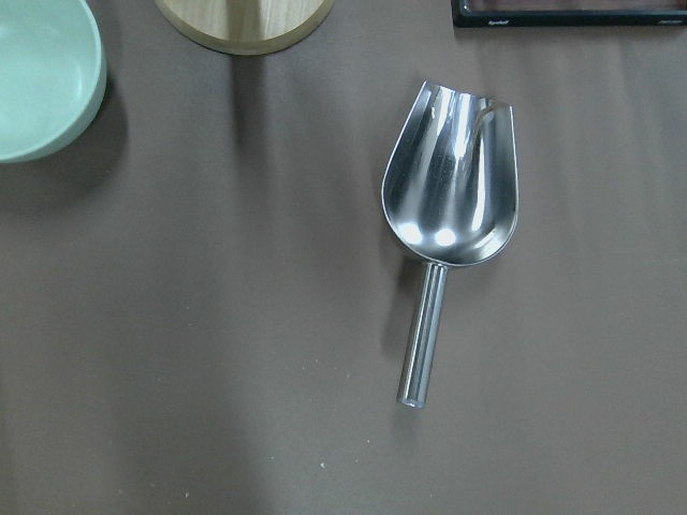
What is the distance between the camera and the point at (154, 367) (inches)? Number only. 13.9
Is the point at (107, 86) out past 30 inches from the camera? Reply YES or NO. NO.
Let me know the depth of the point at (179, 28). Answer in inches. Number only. 14.5
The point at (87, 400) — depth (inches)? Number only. 13.7
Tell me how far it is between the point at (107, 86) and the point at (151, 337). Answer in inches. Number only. 7.4
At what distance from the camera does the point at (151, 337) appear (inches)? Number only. 13.9
